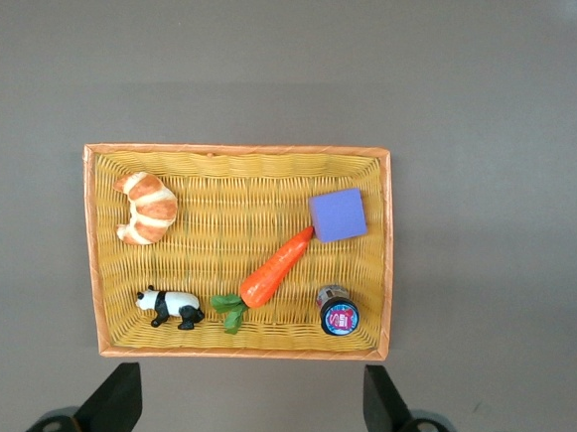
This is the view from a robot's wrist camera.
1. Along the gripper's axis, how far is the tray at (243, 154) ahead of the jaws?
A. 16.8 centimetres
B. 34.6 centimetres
B
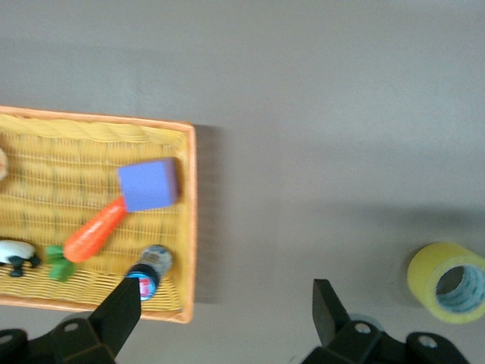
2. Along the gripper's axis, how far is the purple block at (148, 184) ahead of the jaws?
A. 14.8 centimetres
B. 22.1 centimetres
B
